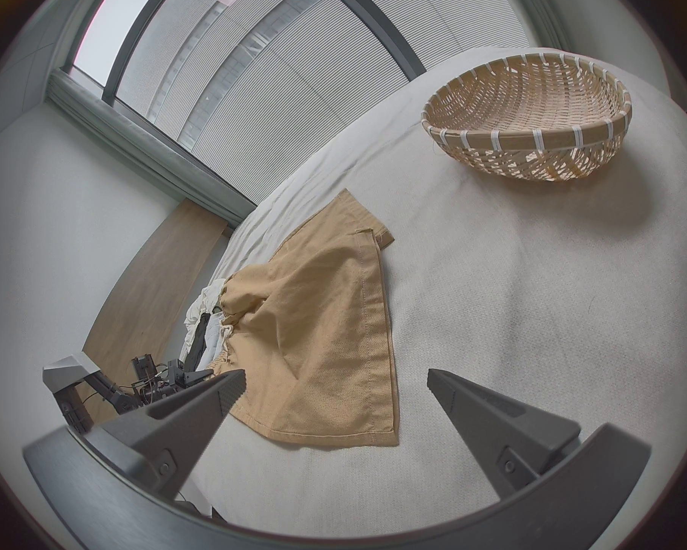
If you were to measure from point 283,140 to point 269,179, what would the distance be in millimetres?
303

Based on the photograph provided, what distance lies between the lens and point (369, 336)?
7.31 inches

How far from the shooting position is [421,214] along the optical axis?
0.238 meters

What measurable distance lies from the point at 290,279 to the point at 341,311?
0.084m

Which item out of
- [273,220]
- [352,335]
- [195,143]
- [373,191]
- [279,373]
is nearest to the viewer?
[352,335]

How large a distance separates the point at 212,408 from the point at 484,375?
0.162m

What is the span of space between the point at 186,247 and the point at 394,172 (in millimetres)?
1310

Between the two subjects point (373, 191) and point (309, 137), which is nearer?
point (373, 191)

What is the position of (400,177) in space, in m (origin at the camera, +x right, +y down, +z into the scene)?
(0.099, -0.167, 0.312)

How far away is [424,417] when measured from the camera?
4.91 inches

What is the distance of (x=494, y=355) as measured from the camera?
0.114 metres

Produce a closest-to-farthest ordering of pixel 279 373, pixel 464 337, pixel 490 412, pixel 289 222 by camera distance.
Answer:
pixel 490 412 < pixel 464 337 < pixel 279 373 < pixel 289 222

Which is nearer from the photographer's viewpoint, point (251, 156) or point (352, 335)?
point (352, 335)

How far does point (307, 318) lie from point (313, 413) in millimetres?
110

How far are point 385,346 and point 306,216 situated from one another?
0.408 metres

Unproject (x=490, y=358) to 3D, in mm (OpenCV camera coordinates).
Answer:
(106, 60, 115)

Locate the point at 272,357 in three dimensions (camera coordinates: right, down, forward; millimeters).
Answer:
(-115, 136, 295)

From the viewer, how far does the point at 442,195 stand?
227mm

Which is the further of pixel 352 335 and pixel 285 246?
pixel 285 246

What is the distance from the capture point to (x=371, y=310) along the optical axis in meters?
0.196

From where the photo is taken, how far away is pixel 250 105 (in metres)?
0.864

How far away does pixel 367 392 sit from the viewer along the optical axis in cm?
16.2

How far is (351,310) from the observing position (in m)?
0.199
